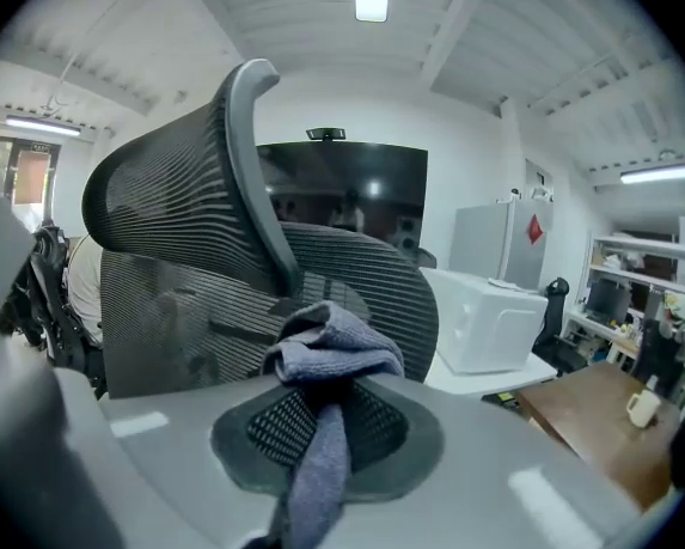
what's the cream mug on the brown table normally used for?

It's normally used for holding drinks.

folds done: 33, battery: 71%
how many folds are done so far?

33 folds

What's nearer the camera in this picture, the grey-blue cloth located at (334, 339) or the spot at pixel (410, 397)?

spot at pixel (410, 397)

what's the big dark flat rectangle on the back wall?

It's a large screen, like a TV or monitor.

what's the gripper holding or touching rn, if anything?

a grey-blue cloth

